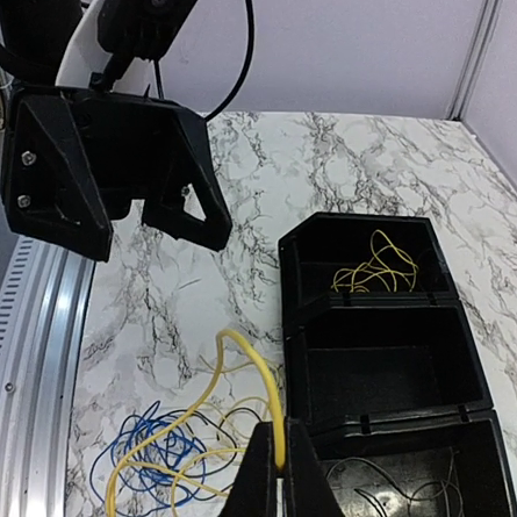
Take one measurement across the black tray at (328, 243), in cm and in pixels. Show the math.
Actual size: about 17.9 cm
Opposite edges: (281, 271), (439, 248)
Size in the image = sqrt((439 - 281)^2 + (271 - 248)^2) = 160 px
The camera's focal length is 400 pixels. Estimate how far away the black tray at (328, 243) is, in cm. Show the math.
Distance = focal length * actual size / size in the image = 400 * 17.9 / 160 = 44.7 cm
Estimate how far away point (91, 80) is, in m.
0.181
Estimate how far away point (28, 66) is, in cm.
19.0
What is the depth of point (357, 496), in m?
0.303
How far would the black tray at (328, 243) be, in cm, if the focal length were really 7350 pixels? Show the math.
Distance = focal length * actual size / size in the image = 7350 * 17.9 / 160 = 822.3 cm
